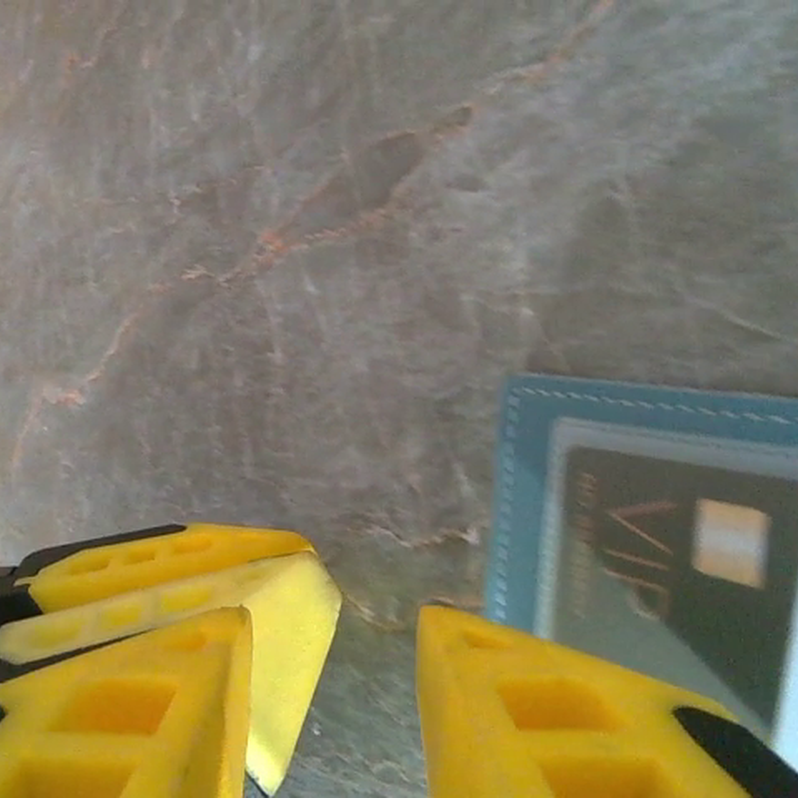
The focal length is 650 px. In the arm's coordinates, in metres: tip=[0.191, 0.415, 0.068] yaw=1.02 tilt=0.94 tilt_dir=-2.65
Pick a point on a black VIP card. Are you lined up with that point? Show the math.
Black VIP card: at (702, 541)
Spot straight below the gripper: (511, 577)
Gap right in the image ~ 0.033 m
Gap up in the image ~ 0.013 m
Image right, in the arm's axes = (cos(yaw), sin(yaw)) = (cos(1.02), sin(1.02)) = (0.523, 0.852)
Image up, in the arm's axes = (-sin(yaw), cos(yaw)) = (-0.852, 0.523)
Move = gap right * image right + gap up * image up = 0.033 * (0.523, 0.852) + 0.013 * (-0.852, 0.523) = (0.006, 0.035) m
Goal = tip + move = (0.191, 0.415) + (0.006, 0.035) = (0.197, 0.450) m
Distance to move = sqrt(0.006**2 + 0.035**2) = 0.036 m
Lined up (within 0.02 m)? 0.036 >= 0.02, so no
